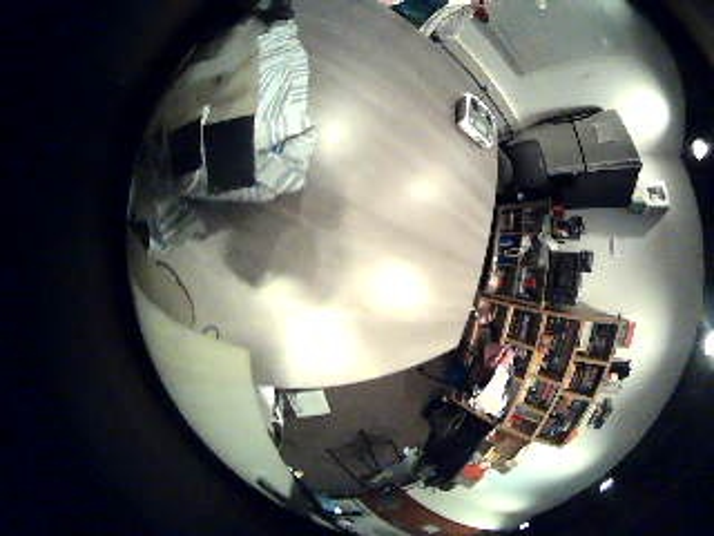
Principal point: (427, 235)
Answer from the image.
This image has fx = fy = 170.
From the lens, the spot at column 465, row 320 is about 0.49 metres away.
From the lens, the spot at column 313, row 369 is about 0.21 metres away.
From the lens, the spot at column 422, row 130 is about 0.38 metres away.
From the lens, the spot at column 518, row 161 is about 1.28 metres away.
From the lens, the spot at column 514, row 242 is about 1.96 metres away.
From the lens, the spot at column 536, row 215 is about 1.94 metres away.
